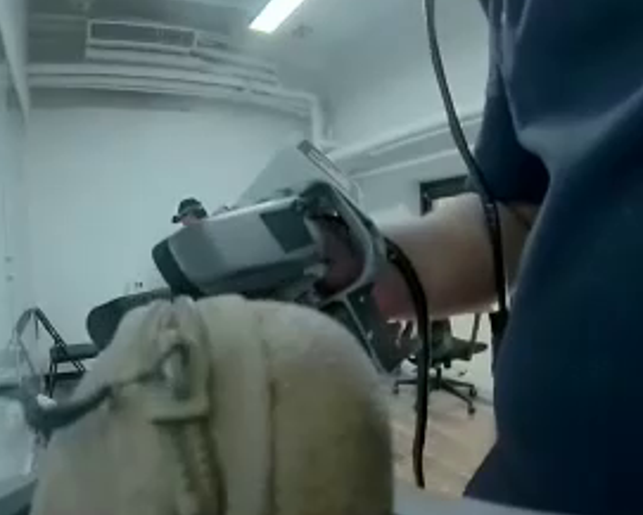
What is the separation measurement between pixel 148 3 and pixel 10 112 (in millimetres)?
1710

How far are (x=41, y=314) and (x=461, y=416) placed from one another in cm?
341.9

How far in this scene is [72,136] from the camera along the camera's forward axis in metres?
2.621

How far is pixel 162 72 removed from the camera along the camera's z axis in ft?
8.968

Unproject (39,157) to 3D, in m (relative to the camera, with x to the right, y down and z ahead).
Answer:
(-2.319, -0.955, 2.395)

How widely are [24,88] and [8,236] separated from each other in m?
1.428

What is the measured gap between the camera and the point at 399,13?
323.7 cm

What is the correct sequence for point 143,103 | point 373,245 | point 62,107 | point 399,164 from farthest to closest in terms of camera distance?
point 399,164
point 143,103
point 62,107
point 373,245

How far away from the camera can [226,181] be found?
3807mm

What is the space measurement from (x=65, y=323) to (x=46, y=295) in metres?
0.322

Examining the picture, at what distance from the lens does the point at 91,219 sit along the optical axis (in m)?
2.754

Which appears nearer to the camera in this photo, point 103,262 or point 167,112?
point 103,262

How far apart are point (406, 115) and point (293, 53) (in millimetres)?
1371

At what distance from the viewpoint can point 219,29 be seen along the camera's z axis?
317.1 cm

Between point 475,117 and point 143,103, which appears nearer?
point 475,117

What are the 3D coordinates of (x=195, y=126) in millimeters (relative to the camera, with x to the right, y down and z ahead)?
(-1223, -1404, 3544)

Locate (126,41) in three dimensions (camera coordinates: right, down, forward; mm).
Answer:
(-1375, -1789, 2366)

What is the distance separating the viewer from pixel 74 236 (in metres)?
2.635

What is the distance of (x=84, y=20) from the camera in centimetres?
225.9

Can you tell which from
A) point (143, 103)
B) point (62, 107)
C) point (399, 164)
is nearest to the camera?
point (62, 107)

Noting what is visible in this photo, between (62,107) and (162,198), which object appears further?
(162,198)

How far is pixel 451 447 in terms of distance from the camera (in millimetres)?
2327

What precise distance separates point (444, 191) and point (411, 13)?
161.6 centimetres
